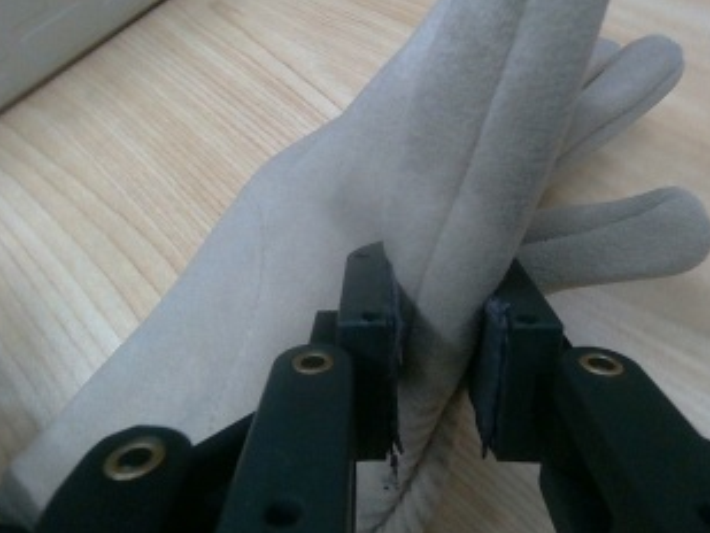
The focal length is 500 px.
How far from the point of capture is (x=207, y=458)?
0.065m

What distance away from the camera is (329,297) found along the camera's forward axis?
13.2cm

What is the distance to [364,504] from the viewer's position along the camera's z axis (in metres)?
0.099

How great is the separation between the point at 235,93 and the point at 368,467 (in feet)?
0.526

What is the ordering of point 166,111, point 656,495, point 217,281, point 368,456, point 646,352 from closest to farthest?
1. point 656,495
2. point 368,456
3. point 646,352
4. point 217,281
5. point 166,111

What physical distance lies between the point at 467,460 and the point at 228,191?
12.1cm

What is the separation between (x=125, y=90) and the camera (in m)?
0.217

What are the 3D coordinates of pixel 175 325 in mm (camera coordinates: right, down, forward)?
(-51, 17, 146)

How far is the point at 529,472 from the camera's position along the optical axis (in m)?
0.119

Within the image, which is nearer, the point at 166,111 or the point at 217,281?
the point at 217,281

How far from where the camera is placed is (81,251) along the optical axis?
17.8 centimetres

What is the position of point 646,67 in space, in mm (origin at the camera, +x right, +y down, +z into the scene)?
(82, -56, 135)

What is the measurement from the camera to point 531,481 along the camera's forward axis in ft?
0.389

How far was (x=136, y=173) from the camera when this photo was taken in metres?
0.192

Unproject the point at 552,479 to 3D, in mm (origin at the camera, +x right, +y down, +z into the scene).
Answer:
(29, 31, 71)

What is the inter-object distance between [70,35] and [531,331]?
241mm

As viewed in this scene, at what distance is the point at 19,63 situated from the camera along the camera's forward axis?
216mm

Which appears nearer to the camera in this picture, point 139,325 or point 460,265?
point 460,265

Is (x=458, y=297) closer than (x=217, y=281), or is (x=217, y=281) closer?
(x=458, y=297)

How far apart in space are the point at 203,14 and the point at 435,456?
8.77 inches

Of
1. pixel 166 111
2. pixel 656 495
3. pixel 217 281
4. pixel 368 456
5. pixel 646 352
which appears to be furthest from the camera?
pixel 166 111

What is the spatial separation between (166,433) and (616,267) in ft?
0.287

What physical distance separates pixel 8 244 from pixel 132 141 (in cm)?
5.8
